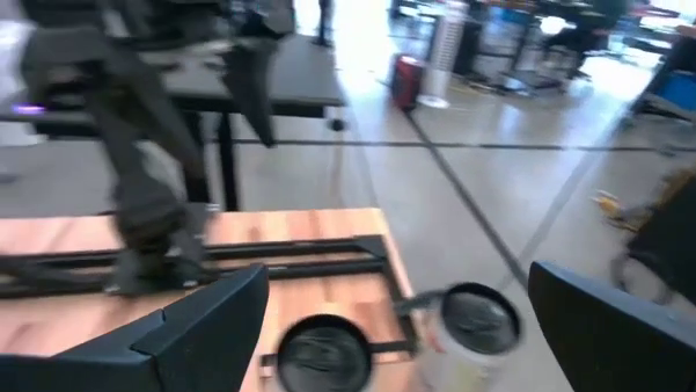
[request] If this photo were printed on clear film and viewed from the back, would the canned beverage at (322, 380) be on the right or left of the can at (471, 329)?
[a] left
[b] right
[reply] [b] right
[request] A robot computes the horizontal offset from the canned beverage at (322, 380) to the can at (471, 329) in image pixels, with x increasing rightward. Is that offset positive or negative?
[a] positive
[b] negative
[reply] [a] positive
